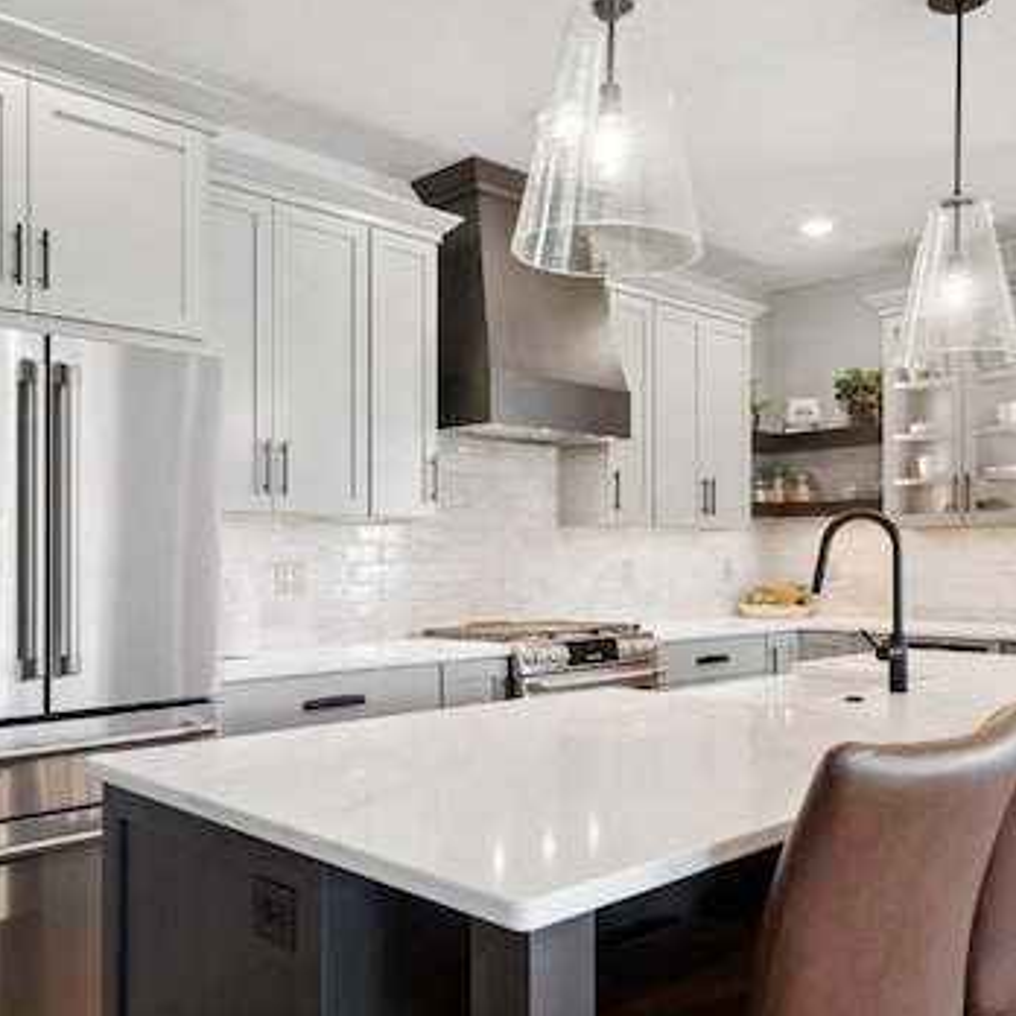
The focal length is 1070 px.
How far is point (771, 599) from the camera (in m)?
5.570
